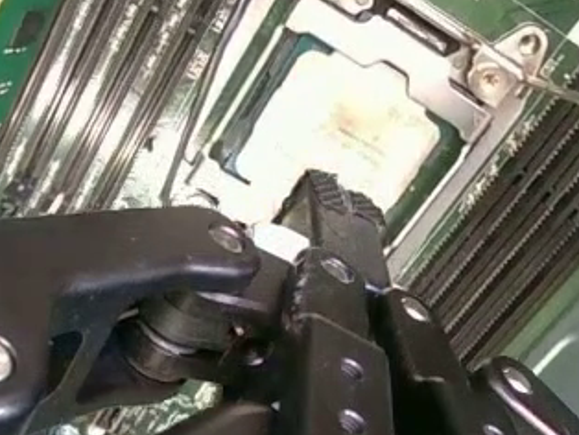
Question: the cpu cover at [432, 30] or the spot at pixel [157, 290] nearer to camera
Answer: spot at pixel [157, 290]

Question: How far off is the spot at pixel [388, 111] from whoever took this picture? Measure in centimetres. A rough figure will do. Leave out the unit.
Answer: 19

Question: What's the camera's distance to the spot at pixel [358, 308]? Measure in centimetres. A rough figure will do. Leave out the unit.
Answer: 12

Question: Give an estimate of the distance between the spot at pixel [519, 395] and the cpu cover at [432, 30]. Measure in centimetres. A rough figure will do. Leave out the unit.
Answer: 10

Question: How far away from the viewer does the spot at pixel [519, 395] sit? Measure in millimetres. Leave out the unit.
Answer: 113

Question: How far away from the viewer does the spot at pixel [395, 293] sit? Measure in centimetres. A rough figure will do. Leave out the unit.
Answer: 13

